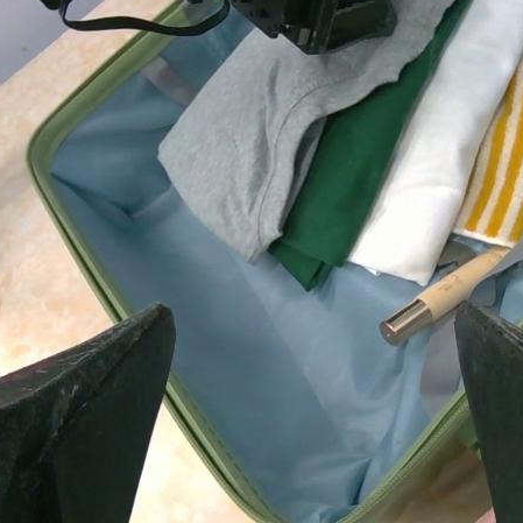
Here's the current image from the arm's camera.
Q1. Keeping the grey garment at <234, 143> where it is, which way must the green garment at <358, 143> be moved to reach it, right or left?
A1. left

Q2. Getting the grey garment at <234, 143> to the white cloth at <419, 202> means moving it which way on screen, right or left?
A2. right

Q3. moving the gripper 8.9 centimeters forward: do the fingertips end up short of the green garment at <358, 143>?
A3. yes

